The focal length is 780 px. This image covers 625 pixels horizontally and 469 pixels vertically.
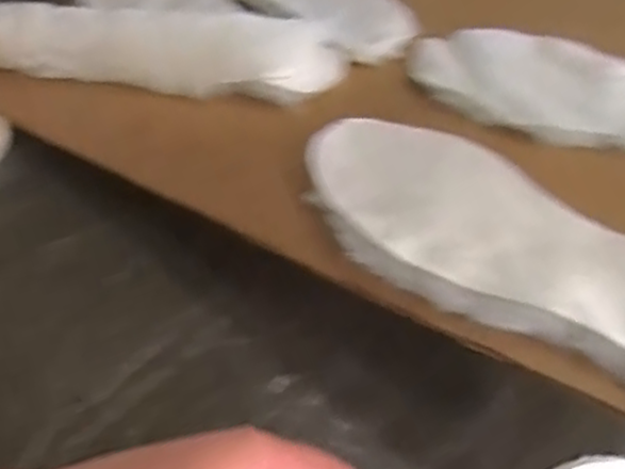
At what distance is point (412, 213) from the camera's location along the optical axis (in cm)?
43.0

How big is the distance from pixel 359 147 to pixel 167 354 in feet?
0.566

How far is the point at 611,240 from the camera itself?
0.401 metres

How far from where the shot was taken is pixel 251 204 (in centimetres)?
51.4

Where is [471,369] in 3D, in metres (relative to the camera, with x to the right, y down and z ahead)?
(0.094, 0.080, 0.462)

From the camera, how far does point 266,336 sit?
491 mm

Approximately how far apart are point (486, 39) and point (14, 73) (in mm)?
349

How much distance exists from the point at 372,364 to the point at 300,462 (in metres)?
0.190

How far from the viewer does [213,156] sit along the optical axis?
52.0cm

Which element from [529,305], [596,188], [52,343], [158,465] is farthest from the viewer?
[52,343]

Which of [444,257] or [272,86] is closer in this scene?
[444,257]

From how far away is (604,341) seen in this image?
0.361 metres

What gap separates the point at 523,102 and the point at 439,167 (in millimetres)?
80

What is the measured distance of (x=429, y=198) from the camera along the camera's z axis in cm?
43.7

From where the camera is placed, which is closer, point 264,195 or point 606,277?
point 606,277

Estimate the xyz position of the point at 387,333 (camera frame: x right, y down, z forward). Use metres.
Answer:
(0.046, 0.060, 0.480)

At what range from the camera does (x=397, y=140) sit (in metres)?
0.471

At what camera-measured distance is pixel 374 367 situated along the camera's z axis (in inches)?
18.79

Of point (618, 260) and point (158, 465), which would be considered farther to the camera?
point (618, 260)

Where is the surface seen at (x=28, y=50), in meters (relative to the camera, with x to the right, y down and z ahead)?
(-0.206, -0.134, 0.575)

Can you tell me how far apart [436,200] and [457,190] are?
1.6 centimetres

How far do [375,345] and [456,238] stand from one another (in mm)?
101

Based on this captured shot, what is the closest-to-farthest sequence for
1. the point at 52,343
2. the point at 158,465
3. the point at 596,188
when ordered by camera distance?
the point at 158,465 → the point at 596,188 → the point at 52,343
